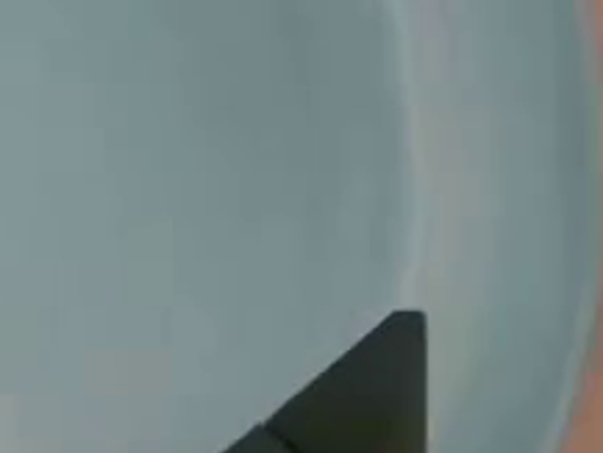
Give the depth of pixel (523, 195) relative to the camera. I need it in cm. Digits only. 15.4
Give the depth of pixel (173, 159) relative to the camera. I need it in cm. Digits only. 16.1
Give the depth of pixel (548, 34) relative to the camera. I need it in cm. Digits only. 14.6
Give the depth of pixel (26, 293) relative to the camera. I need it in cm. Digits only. 17.2
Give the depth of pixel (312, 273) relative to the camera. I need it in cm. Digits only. 16.4
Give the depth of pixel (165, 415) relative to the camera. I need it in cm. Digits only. 17.6
